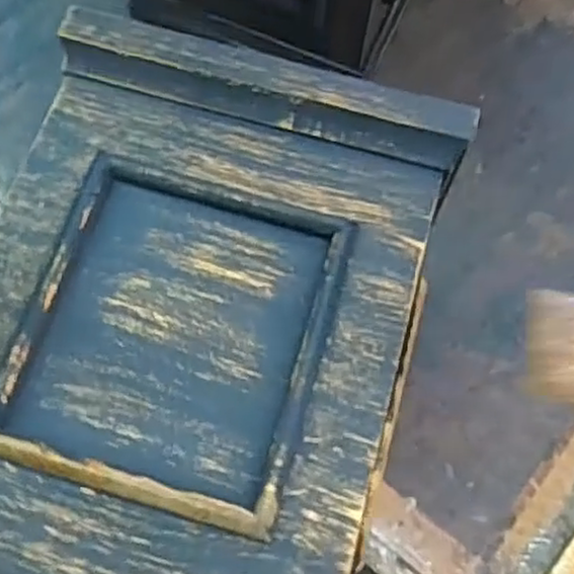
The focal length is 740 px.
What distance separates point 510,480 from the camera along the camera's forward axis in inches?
19.52

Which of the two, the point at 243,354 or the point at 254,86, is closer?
the point at 243,354

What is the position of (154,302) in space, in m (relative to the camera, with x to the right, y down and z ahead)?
(-0.057, 0.007, 0.319)

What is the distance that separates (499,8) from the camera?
0.621m

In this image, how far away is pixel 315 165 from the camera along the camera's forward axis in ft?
1.143

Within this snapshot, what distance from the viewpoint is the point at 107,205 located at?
0.333 metres

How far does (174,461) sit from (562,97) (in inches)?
17.85

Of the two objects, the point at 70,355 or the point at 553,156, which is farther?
the point at 553,156

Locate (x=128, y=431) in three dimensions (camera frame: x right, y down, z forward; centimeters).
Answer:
(-6.4, 5.8, 29.7)

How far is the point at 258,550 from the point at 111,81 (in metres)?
0.227

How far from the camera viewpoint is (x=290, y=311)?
1.047ft

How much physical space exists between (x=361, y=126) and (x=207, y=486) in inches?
7.10

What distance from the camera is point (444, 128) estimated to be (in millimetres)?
347

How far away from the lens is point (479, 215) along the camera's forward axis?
1.854 feet

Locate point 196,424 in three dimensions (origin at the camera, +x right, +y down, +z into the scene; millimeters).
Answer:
(-37, 56, 299)

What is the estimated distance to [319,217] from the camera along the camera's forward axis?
1.081 ft

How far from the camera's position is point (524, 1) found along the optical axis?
62.7 cm

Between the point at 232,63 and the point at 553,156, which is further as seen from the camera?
the point at 553,156

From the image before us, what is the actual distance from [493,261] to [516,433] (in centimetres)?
12.8

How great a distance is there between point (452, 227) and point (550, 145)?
106 mm

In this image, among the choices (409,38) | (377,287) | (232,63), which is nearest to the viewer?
(377,287)

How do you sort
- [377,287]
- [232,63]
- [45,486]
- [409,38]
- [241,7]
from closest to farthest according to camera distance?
[45,486]
[377,287]
[232,63]
[241,7]
[409,38]

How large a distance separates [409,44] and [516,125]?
11.1 cm
